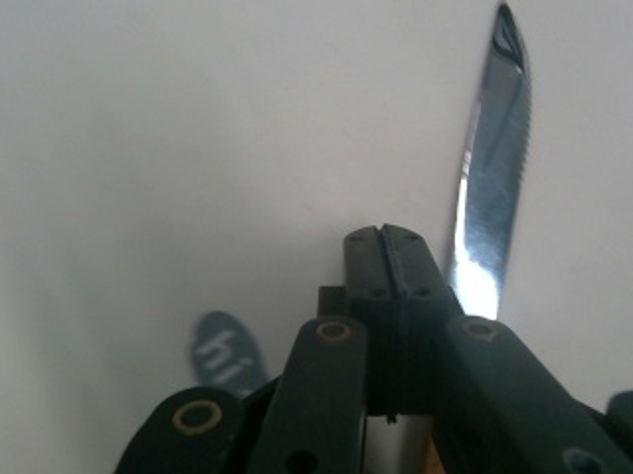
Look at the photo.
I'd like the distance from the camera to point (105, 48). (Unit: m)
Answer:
approximately 0.137 meters
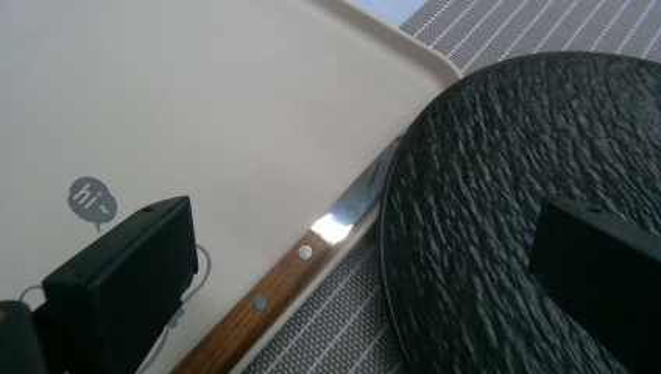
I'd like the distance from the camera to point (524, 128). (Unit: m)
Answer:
approximately 0.163 meters
